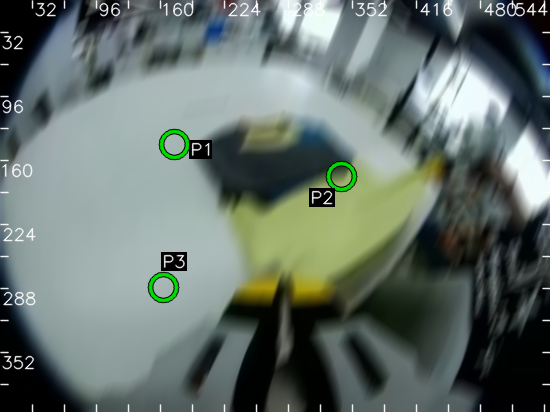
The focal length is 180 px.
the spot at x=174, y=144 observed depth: 321 mm
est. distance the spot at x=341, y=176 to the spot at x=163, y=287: 382 mm
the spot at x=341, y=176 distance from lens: 379 mm
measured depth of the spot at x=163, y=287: 179 mm
